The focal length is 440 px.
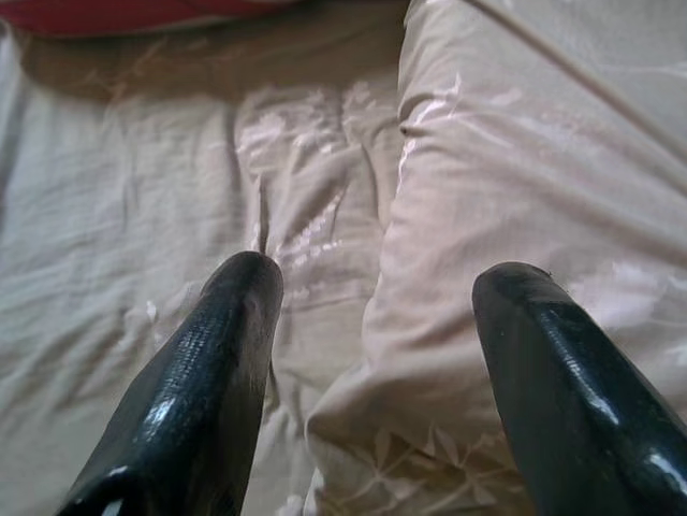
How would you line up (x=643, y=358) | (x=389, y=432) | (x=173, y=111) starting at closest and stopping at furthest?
1. (x=643, y=358)
2. (x=389, y=432)
3. (x=173, y=111)

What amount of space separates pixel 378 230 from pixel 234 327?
39.1cm

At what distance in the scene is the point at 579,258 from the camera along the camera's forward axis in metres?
0.30

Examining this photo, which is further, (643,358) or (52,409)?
(52,409)

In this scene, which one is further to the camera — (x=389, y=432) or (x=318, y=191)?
(x=318, y=191)

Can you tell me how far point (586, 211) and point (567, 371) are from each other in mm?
298

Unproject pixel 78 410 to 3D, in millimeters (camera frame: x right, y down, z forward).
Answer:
(-239, 136, 382)

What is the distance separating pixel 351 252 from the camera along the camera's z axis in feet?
1.45

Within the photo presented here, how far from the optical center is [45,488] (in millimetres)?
356

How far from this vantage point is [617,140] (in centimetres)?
34.9

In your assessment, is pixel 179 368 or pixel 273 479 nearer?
pixel 179 368

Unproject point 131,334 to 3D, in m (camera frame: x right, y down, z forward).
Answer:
(-0.206, 0.074, 0.409)

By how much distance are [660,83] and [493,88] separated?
0.14 meters

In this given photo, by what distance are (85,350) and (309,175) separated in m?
0.28

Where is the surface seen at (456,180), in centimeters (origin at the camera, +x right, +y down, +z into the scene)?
(8.9, -6.3, 35.4)

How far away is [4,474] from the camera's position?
36.2cm

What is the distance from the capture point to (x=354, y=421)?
0.31 meters

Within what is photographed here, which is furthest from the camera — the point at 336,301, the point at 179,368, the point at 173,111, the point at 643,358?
the point at 173,111

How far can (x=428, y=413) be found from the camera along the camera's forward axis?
0.29 m

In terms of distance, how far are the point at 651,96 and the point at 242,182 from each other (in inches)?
15.79

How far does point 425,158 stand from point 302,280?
0.16 meters

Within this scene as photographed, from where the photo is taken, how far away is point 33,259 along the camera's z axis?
451 millimetres

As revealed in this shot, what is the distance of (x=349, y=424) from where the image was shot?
0.31m
